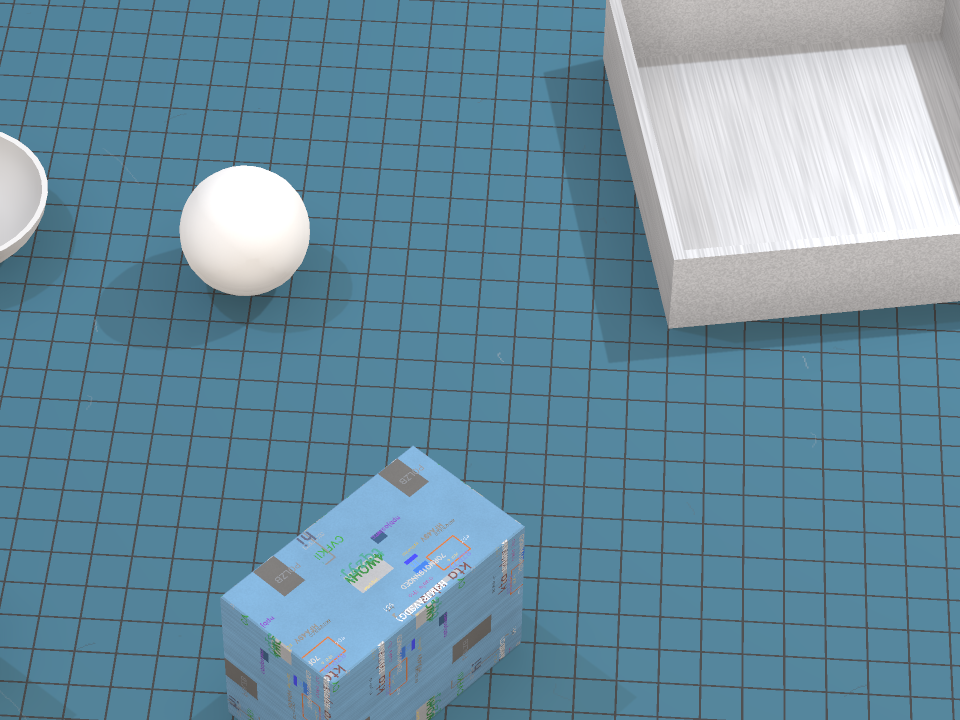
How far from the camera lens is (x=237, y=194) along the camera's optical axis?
5.511ft

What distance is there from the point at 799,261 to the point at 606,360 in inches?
4.33

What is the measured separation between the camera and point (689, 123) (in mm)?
1810

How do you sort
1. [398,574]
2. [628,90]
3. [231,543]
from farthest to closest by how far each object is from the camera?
1. [628,90]
2. [231,543]
3. [398,574]

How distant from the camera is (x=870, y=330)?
171.2 cm

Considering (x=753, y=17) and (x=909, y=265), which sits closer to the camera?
(x=909, y=265)

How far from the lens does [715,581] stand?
160.0 cm

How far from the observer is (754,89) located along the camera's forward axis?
1829 mm

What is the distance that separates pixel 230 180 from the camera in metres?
1.687

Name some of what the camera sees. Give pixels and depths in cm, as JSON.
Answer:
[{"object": "box", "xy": [378, 604], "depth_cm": 147.7}]

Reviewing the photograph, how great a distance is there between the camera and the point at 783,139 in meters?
1.803

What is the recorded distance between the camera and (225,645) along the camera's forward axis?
4.936 ft

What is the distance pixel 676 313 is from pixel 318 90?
0.259 meters

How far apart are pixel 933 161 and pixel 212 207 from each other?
396 millimetres

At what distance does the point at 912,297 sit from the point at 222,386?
358 mm

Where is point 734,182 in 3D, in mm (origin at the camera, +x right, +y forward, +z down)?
(136, 1780, -95)

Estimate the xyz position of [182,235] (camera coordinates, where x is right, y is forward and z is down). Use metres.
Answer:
(-0.151, 1.696, -0.063)

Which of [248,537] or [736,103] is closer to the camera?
[248,537]
